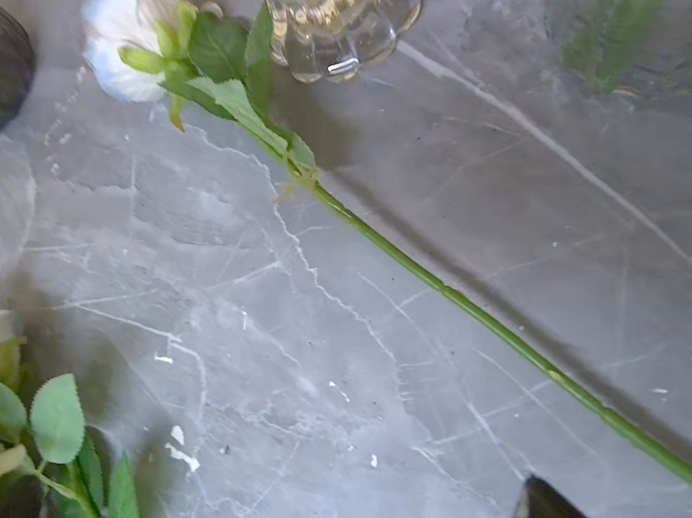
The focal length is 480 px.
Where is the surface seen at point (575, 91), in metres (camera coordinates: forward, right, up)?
(0.218, 0.095, 0.067)

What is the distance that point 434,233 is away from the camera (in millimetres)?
228

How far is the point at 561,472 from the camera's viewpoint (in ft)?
0.665

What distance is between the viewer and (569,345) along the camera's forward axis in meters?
0.207

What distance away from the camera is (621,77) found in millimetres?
199

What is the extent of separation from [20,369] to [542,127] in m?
0.328

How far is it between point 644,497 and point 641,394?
0.033 m

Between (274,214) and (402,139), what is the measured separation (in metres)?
0.075

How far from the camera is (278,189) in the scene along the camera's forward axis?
0.256m

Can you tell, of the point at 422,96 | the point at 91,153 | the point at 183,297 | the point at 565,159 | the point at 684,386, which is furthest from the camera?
the point at 91,153

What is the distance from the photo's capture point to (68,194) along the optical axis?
30.8 cm

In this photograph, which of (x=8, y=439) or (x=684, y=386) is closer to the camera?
(x=684, y=386)

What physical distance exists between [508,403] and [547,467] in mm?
24

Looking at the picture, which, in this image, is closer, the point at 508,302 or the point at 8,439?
the point at 508,302

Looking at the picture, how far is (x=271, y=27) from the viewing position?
24.1cm

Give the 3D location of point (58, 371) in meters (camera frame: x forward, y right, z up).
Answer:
(0.289, -0.186, -0.068)

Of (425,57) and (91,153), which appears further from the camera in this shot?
(91,153)

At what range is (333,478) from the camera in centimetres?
22.8

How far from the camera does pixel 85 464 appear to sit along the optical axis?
0.864ft

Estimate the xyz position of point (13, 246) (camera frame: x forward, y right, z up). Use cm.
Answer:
(31.9, -24.4, 0.8)

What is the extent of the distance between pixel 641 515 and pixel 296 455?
0.133 m

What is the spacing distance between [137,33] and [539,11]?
200 mm

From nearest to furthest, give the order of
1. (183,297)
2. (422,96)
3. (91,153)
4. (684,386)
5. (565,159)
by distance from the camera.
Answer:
(684,386) < (565,159) < (422,96) < (183,297) < (91,153)
